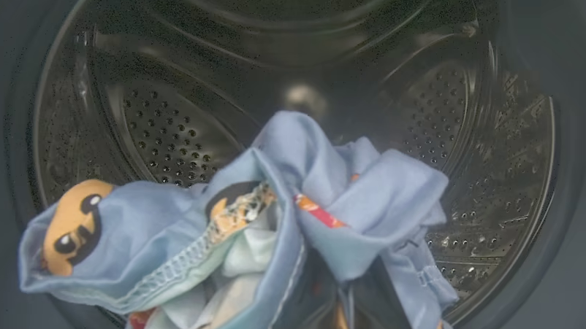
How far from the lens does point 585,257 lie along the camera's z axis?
0.534 feet

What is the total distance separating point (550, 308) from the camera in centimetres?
18.1

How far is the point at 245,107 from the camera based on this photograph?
0.436 metres

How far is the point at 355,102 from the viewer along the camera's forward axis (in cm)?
42.4

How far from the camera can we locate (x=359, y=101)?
0.423m

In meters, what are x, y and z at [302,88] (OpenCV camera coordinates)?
(0.013, -0.088, 0.421)

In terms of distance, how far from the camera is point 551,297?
0.182 meters

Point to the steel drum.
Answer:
(297, 17)

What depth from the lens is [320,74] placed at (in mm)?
412

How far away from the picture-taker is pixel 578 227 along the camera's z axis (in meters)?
0.169
